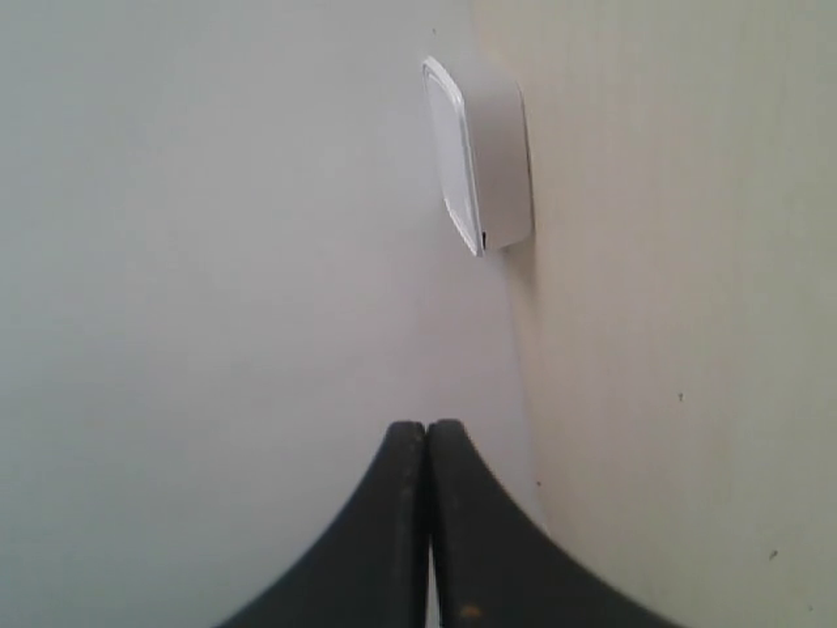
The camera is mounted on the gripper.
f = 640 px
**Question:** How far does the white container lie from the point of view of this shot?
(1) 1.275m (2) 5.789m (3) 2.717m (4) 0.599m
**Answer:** 4

